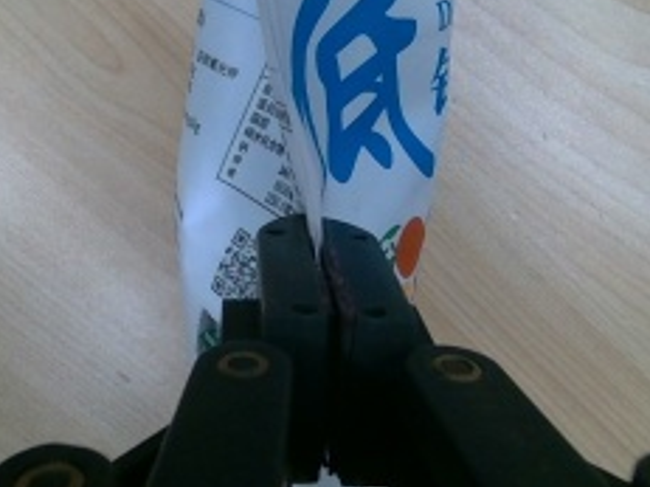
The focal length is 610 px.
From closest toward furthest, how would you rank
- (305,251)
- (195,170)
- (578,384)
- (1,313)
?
(305,251), (195,170), (1,313), (578,384)

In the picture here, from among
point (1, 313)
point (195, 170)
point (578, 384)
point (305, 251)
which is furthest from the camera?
point (578, 384)

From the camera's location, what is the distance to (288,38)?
0.098 m

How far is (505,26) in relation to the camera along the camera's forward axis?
0.674ft

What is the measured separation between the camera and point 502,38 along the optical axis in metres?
0.206

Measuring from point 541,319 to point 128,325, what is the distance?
0.140 metres

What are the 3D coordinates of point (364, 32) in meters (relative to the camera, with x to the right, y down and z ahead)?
(0.006, -0.036, 0.105)

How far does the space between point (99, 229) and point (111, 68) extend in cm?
5.2

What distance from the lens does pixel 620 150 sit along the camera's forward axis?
0.700 ft

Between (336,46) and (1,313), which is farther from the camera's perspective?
(1,313)

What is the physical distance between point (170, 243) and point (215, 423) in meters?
0.146

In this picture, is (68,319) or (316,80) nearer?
(316,80)

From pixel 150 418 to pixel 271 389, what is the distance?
0.154m

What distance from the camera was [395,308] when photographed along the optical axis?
0.081 m

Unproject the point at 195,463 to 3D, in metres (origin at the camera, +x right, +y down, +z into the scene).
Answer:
(-0.012, 0.020, 0.055)

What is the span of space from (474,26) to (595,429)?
0.143 meters

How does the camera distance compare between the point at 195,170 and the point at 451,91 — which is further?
the point at 451,91

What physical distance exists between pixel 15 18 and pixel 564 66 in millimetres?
179

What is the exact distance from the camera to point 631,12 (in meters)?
0.210

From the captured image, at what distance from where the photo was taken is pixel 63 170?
0.635 ft

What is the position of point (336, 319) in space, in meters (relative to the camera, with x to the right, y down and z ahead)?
(0.001, 0.010, 0.084)

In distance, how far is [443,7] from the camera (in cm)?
11.8

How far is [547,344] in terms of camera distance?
21.7 centimetres
